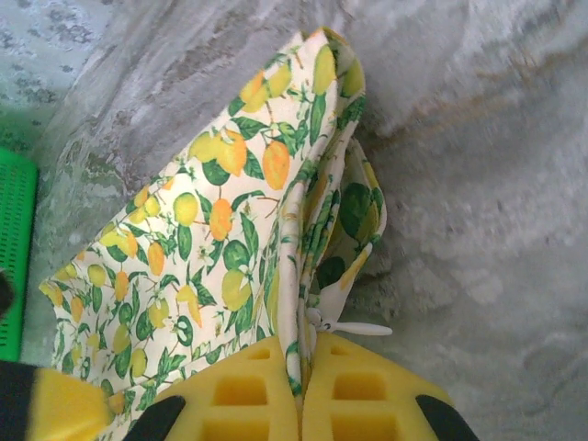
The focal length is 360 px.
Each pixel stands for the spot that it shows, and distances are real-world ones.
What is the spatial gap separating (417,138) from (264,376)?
0.377 feet

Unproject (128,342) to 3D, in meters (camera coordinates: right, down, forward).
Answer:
(-0.117, 0.085, 0.250)

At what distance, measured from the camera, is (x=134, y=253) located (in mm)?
258

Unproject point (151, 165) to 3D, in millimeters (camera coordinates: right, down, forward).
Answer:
(-119, -46, 296)

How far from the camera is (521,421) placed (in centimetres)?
10.8

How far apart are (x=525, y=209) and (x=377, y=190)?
4.9 centimetres

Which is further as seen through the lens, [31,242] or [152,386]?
[31,242]

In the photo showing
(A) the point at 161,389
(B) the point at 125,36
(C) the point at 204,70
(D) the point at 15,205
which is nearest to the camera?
(A) the point at 161,389

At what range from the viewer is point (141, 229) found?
245 mm

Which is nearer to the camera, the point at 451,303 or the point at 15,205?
the point at 451,303

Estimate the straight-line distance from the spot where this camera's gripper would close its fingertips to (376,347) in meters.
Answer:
0.059

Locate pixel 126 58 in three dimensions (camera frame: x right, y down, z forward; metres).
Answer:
(-0.182, -0.176, 0.384)

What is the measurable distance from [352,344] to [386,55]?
0.445ft

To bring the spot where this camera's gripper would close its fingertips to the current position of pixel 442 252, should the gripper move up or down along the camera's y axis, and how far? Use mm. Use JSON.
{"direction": "up", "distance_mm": 24}

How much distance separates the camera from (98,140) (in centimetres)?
39.0

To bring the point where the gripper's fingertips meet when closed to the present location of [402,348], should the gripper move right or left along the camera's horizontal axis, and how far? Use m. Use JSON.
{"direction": "right", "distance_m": 0.040}

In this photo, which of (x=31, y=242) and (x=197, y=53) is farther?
(x=31, y=242)

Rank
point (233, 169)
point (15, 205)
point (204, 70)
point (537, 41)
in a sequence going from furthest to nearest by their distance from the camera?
point (15, 205) → point (204, 70) → point (233, 169) → point (537, 41)

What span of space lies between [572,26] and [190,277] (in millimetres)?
207

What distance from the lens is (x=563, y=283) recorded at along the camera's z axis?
0.108 meters

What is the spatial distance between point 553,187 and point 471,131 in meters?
0.035

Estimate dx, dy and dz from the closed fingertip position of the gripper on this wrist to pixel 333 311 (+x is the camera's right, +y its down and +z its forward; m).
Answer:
(0.011, -0.006, 0.022)

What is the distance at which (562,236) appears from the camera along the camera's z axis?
110 millimetres

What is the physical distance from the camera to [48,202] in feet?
1.529

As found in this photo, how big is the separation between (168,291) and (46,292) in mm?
194

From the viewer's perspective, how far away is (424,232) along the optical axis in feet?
0.453

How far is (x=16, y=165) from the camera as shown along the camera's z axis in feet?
1.593
